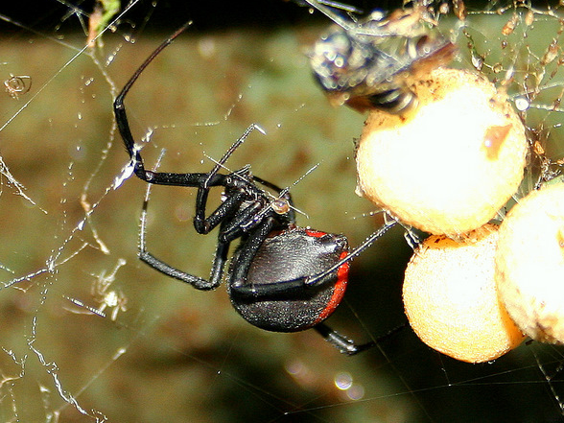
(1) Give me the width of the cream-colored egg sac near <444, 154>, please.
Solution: 0.010 meters
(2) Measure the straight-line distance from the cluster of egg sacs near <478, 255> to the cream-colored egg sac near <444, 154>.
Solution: 0.009 meters
